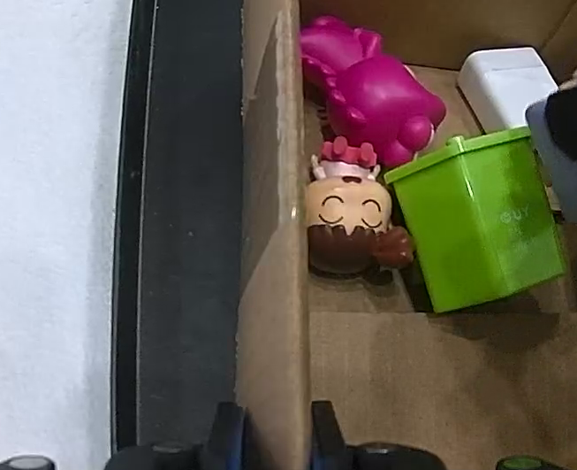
[INFO] pixel (x=365, y=186) depth (from camera): 21.5 centimeters
[INFO] lens-to-pixel (x=455, y=233) distance: 20.1 centimeters
[INFO] pixel (x=474, y=375) depth: 21.8 centimeters
[INFO] distance from pixel (x=307, y=56) to pixel (x=455, y=233): 8.5 centimeters
[INFO] pixel (x=523, y=372) distance from viewpoint: 22.1 centimeters
